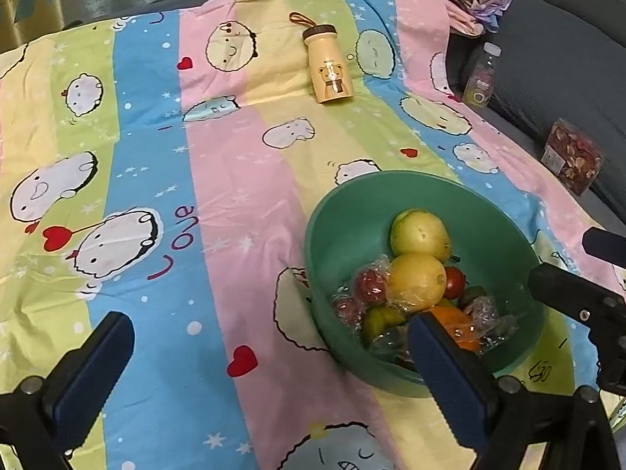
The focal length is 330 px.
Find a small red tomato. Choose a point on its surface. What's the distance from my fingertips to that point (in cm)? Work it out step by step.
Where the fingertips would meet: at (274, 306), depth ~ 13.1 cm
Small red tomato: at (369, 285), depth ~ 24.7 cm
Forward = object depth - fingertip depth = 24.7 - 13.1 = 11.6 cm
Right of the fingertips ~ 7.4 cm
Down from the fingertips ~ 1.6 cm
Straight-line distance = sqrt(forward**2 + right**2 + down**2) = sqrt(11.6**2 + 7.4**2 + 1.6**2) = 13.9 cm
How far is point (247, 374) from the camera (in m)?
0.240
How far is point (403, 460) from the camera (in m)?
0.176
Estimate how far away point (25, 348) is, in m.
0.226
